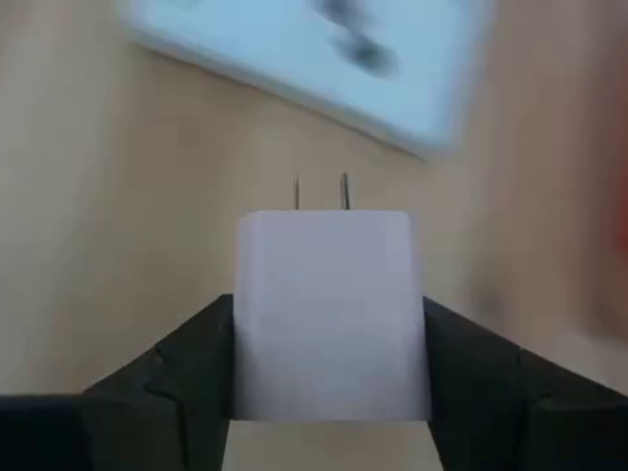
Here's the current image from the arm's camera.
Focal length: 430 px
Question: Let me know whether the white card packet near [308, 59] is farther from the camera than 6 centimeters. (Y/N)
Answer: Y

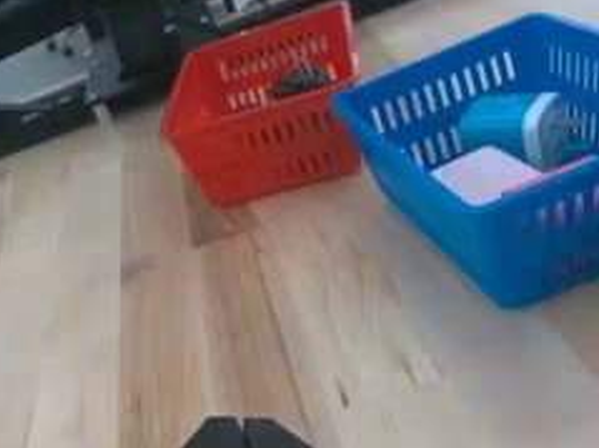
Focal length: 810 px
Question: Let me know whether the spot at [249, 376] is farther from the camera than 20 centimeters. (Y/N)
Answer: Y

